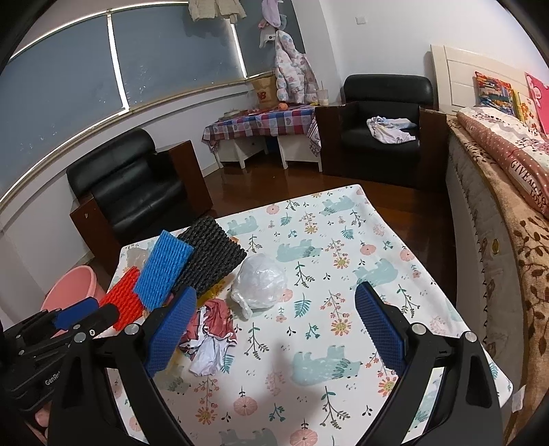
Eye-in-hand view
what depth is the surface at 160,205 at 1159 mm or so.
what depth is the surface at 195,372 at 158 mm or so.
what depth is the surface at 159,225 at 1197 mm or so.
